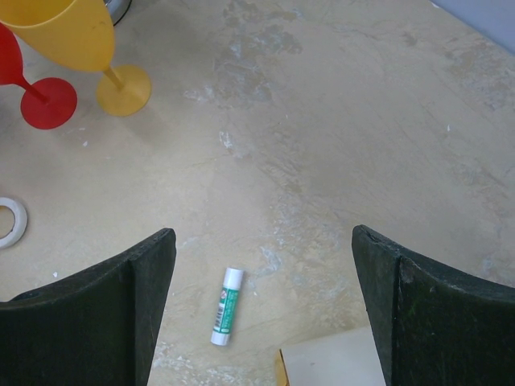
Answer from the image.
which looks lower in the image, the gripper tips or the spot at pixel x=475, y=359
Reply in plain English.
The spot at pixel x=475, y=359 is lower in the image.
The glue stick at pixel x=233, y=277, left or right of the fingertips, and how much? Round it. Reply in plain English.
Close to 3cm to the left.
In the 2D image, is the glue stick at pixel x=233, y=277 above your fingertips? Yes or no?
No.
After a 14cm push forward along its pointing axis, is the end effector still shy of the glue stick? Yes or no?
no
